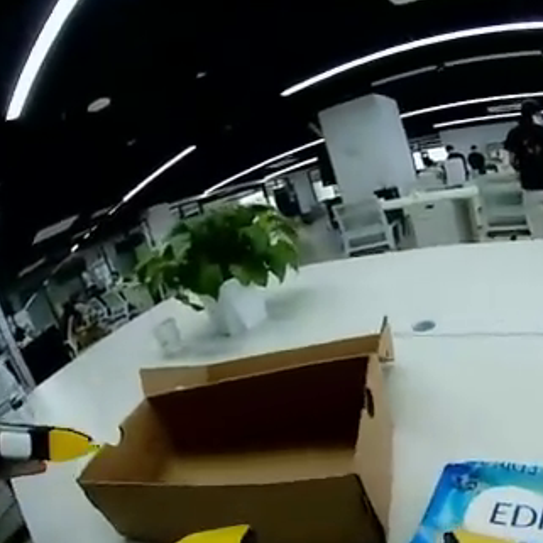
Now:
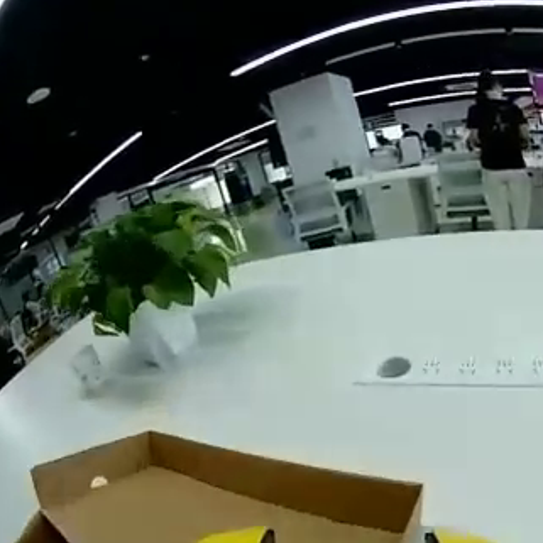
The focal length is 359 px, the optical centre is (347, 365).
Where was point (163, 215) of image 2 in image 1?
[246, 214]
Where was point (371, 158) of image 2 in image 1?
[417, 179]
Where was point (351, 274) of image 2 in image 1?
[395, 273]
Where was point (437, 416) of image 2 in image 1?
[452, 352]
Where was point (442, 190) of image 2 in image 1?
[483, 210]
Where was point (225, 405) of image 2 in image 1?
hidden
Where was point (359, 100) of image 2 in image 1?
[405, 121]
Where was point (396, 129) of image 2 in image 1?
[441, 150]
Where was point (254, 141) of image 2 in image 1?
[303, 159]
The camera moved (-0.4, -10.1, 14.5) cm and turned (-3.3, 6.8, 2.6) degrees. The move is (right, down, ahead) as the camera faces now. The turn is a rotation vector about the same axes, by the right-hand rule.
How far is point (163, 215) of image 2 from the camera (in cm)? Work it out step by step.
Same point in image 1: (246, 214)
Lens distortion: too large to triangulate
Depth by eye ~ 52.0 cm
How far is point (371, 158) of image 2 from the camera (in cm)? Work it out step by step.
Same point in image 1: (417, 179)
Lens distortion: too large to triangulate
Depth by eye ~ 450.8 cm
